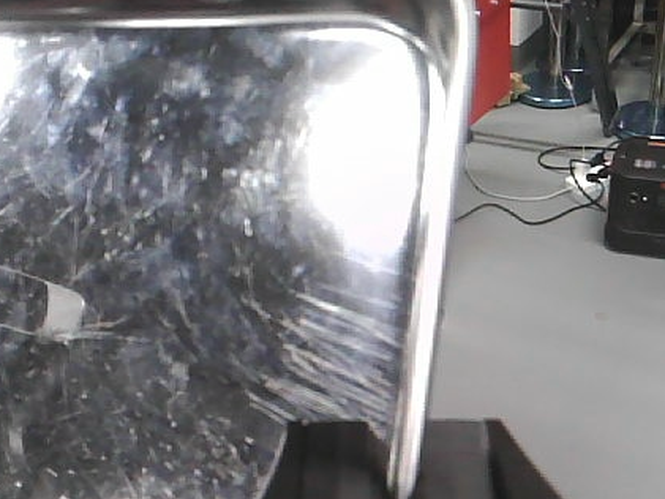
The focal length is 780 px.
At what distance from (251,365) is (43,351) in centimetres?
5.5

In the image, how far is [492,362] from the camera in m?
1.880

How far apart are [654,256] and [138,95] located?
184.2 cm

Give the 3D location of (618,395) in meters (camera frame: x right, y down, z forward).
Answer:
(0.557, 0.285, 1.505)

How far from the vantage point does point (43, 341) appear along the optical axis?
0.599 feet

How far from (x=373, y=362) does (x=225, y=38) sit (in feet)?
0.251

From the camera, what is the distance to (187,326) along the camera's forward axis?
16.4cm

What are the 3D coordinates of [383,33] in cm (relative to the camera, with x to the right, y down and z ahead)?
(1.0, -4.2, 15.5)

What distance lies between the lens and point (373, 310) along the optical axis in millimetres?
149

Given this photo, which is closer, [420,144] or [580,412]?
[420,144]

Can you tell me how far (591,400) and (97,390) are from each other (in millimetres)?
1528

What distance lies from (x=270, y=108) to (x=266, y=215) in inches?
0.89

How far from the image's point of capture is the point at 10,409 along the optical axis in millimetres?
189

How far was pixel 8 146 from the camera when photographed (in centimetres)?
19.4

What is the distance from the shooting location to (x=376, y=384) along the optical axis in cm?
14.7

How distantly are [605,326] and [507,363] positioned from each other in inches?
9.96

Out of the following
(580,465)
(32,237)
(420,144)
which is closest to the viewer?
(420,144)

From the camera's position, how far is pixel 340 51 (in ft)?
0.522

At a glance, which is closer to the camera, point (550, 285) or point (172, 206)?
point (172, 206)

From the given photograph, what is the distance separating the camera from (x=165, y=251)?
170 mm

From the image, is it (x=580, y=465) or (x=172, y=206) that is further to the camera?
(x=580, y=465)

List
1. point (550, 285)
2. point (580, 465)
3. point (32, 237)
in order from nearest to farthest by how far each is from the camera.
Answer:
point (32, 237) < point (580, 465) < point (550, 285)

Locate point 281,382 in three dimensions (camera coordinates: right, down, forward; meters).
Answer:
(-0.010, 0.026, 0.154)
